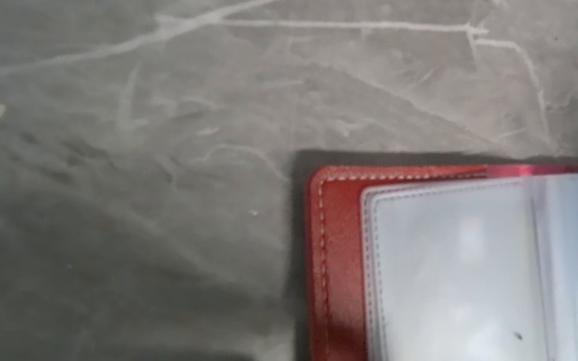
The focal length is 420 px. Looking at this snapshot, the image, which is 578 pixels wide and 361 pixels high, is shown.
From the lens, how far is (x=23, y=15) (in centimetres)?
8.9

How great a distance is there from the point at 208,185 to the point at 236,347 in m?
0.035

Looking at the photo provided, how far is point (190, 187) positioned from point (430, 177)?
62 mm

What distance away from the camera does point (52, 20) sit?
0.298 feet

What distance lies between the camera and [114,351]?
3.62 inches

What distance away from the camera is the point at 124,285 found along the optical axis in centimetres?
9.3

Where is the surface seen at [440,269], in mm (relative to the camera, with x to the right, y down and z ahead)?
(41, 23, 108)

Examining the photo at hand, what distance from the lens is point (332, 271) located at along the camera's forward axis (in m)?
0.101

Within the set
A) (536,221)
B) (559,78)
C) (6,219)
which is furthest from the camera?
(559,78)

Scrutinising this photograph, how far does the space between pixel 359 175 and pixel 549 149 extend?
0.081 metres

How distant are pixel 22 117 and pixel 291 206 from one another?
57mm

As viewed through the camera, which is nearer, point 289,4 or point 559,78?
point 289,4

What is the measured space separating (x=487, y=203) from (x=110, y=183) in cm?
9.6

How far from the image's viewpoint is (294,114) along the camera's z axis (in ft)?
0.348

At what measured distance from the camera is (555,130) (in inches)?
5.42

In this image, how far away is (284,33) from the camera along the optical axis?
0.106 meters

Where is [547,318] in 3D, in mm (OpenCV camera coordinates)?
(80, 40, 119)

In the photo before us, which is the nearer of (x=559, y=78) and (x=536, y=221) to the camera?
(x=536, y=221)

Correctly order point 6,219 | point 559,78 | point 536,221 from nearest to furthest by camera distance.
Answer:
1. point 6,219
2. point 536,221
3. point 559,78

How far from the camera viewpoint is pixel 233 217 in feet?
0.329

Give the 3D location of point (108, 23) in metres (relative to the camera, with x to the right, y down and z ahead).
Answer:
(-0.037, -0.031, 0.094)

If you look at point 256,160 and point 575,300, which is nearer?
point 256,160
